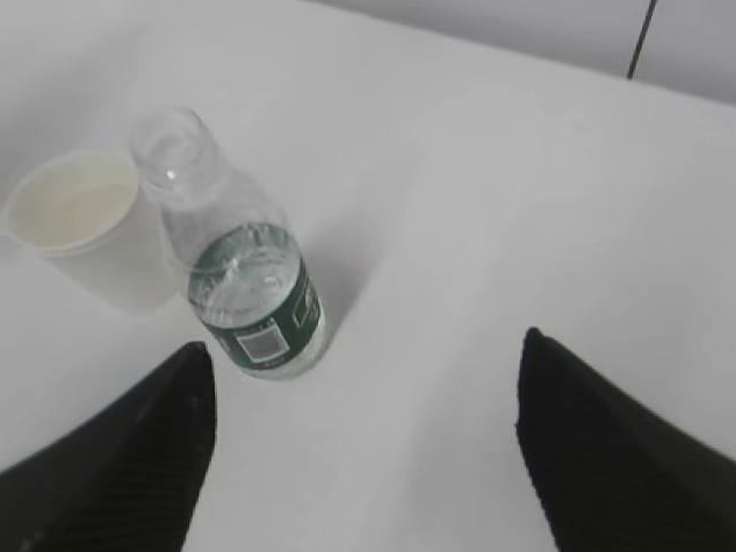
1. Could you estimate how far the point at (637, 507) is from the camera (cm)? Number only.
7.4
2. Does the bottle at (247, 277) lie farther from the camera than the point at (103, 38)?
no
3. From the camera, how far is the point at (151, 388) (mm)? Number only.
96
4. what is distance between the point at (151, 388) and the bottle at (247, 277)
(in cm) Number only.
16.6
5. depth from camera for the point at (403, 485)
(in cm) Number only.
30.6
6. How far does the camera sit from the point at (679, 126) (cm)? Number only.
40.6
